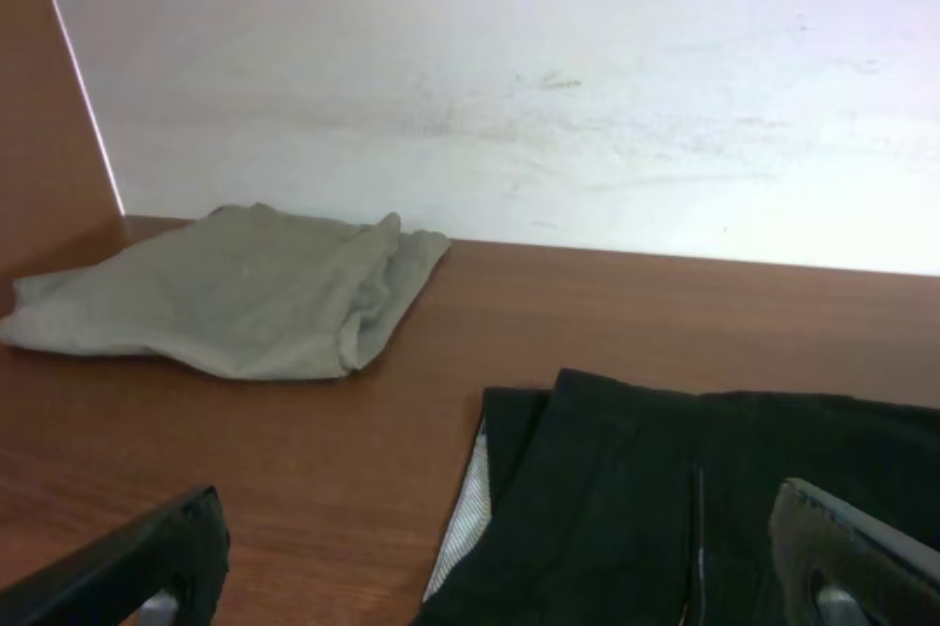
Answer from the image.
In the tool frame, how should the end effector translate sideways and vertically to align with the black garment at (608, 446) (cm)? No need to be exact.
It's 7 centimetres to the right and 16 centimetres down in the gripper's frame.

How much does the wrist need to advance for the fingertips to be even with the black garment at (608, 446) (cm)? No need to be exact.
21 centimetres or so.

